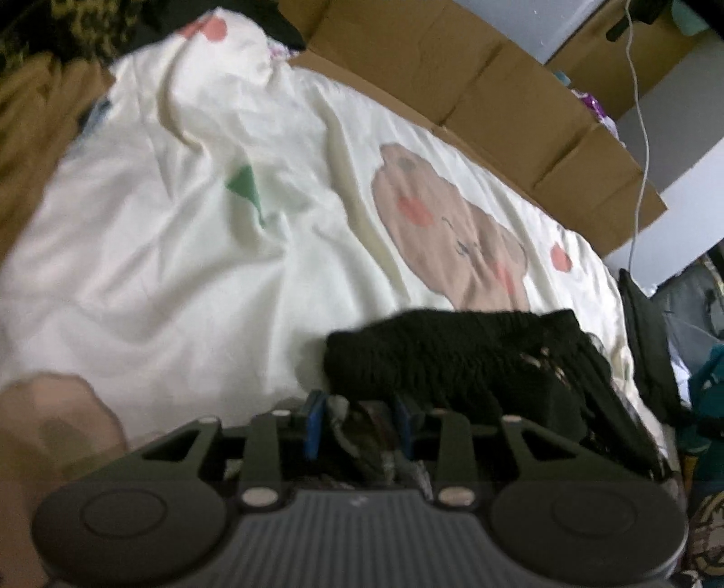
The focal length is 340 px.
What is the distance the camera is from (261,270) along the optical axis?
17.5 cm

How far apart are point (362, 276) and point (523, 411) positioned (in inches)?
5.28

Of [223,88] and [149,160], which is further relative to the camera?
[223,88]

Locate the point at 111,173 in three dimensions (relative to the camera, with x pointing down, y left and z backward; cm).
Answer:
(-9.2, 15.4, -15.4)

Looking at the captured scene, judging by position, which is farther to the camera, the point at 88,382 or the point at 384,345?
the point at 384,345

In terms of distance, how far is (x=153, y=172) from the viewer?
0.560 feet

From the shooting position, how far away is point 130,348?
12.1 cm

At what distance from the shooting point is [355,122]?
32.1 cm

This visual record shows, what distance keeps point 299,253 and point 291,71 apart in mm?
295

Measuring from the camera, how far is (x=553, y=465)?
0.207 ft

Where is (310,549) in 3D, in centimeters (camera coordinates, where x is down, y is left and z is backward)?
(3.8, 0.7, -4.5)

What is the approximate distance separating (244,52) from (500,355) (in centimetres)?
39.6

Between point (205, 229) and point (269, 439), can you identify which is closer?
point (269, 439)

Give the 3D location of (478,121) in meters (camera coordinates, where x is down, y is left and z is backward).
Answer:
(-0.365, -0.230, -0.507)

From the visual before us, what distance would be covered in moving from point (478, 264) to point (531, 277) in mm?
104

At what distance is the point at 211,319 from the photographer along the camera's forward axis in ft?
0.484

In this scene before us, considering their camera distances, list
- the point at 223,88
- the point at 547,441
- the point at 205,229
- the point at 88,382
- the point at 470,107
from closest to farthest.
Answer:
1. the point at 547,441
2. the point at 88,382
3. the point at 205,229
4. the point at 223,88
5. the point at 470,107

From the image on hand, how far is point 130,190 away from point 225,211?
0.212 ft

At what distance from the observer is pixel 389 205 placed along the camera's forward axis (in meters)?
0.270

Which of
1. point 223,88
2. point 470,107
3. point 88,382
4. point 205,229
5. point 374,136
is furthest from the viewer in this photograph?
point 470,107

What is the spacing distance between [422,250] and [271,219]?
0.414 ft

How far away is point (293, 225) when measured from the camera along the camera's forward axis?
0.203 m

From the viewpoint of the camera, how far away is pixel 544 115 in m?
0.450
